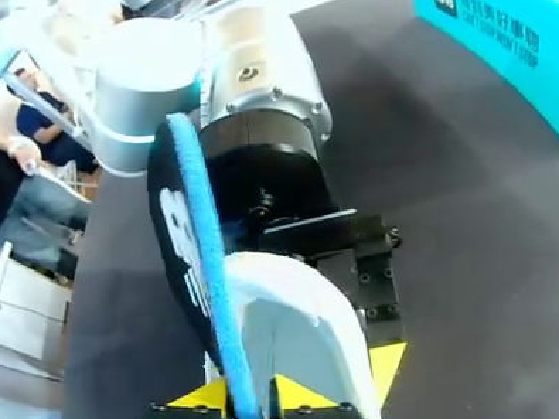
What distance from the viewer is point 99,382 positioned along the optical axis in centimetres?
24.1

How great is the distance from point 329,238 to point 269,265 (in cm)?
6.1

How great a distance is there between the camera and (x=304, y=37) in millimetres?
480

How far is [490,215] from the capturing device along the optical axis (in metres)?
0.19

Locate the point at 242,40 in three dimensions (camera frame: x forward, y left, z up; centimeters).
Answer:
(23.4, 2.8, 15.3)

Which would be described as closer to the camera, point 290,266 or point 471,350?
point 290,266

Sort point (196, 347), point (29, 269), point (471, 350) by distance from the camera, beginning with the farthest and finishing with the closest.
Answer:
point (29, 269), point (196, 347), point (471, 350)

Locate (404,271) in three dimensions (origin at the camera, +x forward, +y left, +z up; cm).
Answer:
(19.9, -9.1, -4.1)

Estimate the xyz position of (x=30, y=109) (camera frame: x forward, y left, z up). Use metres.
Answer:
(1.416, 1.624, 0.790)

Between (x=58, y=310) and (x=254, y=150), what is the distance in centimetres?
120.8

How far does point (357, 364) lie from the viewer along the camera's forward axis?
0.11 m

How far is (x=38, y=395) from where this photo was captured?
0.39 metres

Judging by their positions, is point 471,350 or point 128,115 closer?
point 471,350

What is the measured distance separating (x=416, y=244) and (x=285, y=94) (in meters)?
0.14

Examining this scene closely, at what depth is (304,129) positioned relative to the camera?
145 mm

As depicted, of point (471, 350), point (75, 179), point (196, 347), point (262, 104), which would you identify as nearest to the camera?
point (471, 350)

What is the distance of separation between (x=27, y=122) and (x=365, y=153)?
7.186ft

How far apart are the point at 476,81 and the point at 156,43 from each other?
1.119ft

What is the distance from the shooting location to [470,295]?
17.0 cm

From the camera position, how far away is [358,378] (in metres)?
0.11

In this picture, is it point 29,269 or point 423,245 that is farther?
point 29,269

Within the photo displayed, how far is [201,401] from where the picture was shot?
0.265 feet

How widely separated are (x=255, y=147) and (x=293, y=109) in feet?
0.31
